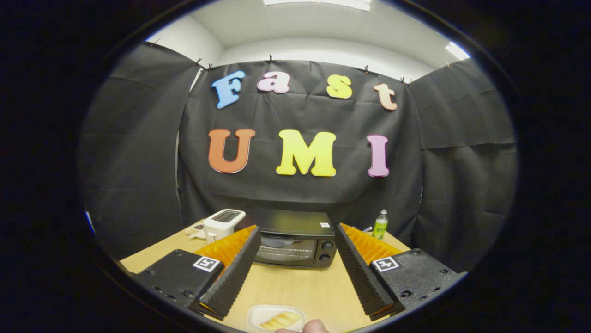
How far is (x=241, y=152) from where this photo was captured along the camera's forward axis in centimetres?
84.0

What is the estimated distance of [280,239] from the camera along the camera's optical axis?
15.91 inches

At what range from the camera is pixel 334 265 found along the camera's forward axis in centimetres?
45.5

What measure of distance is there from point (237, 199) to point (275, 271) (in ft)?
1.735

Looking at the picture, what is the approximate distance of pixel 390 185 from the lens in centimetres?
85.3

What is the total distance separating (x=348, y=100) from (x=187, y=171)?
1.220m

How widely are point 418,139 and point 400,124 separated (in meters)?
0.215

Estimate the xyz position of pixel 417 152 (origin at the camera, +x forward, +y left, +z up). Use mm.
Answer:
(849, -862, 167)

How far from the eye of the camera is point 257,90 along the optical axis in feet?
2.844

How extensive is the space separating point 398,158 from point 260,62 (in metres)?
1.335

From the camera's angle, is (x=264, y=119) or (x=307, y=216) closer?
(x=307, y=216)

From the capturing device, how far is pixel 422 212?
0.777 m

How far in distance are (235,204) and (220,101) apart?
815 mm

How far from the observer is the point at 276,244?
39.1 centimetres

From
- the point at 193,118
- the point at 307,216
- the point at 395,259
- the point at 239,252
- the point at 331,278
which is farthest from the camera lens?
the point at 193,118

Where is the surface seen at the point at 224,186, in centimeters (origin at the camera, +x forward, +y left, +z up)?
(81.3, 44.5, -9.3)

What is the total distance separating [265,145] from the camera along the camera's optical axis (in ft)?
2.811

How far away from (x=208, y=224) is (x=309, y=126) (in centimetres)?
79.4

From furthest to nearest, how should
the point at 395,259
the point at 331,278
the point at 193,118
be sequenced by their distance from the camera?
the point at 193,118 → the point at 331,278 → the point at 395,259

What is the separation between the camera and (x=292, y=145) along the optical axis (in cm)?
86.7

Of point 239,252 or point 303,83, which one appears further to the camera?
point 303,83

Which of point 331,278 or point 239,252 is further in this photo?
point 331,278

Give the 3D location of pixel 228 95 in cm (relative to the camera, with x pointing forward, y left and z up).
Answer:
(85.2, 50.3, 62.3)
